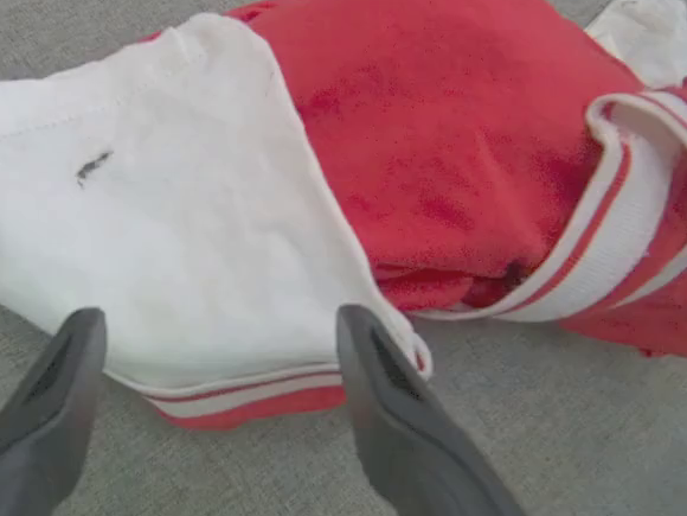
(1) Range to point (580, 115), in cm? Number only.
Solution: 15.5
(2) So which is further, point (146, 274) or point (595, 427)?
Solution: point (595, 427)
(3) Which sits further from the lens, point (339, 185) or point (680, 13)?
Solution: point (680, 13)
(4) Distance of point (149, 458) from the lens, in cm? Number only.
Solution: 15.4
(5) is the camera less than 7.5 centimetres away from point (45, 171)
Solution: No.
